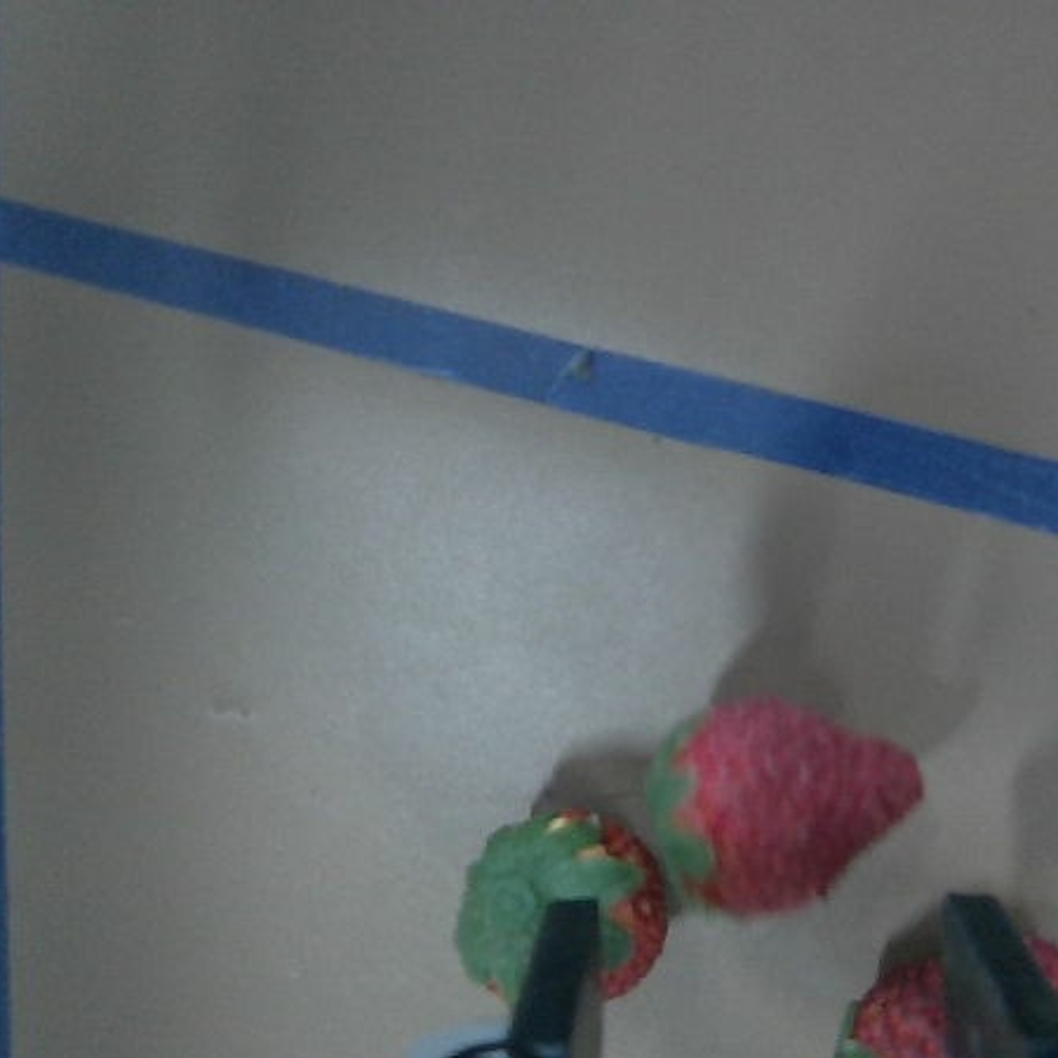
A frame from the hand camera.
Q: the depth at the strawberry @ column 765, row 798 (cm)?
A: 15.6
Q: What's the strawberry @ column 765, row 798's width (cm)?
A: 4.1
